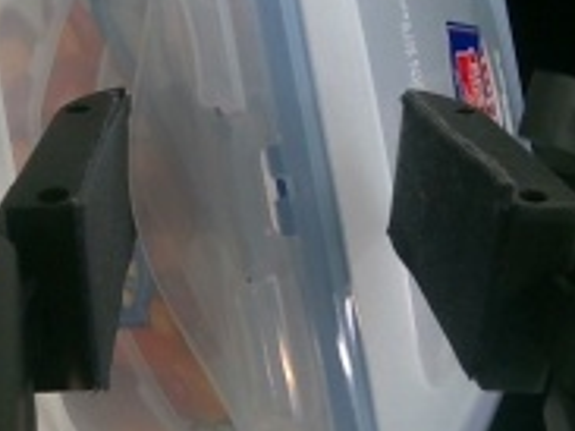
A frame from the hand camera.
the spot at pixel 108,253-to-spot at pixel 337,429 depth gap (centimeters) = 4.5
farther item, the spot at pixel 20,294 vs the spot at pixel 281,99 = spot at pixel 281,99
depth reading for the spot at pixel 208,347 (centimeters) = 15.1
